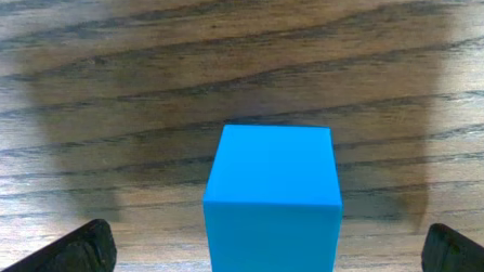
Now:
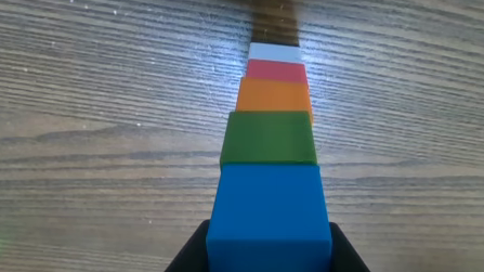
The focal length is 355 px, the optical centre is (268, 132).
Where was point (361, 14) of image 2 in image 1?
out of view
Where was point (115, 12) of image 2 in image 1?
out of view
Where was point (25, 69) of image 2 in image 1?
out of view
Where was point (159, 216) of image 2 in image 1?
out of view
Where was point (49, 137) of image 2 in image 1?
out of view
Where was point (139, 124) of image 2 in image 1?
out of view
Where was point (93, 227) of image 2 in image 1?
out of view
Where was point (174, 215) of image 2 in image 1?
out of view
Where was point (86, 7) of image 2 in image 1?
out of view
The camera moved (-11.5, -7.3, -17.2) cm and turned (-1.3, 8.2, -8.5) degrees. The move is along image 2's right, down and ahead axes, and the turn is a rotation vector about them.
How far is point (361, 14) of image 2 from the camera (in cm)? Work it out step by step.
In image 1: out of view, so can't triangulate
Depth by eye ≈ 17.4 cm
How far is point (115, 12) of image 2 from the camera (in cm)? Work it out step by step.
In image 1: out of view, so can't triangulate
Depth by eye ≈ 17.3 cm
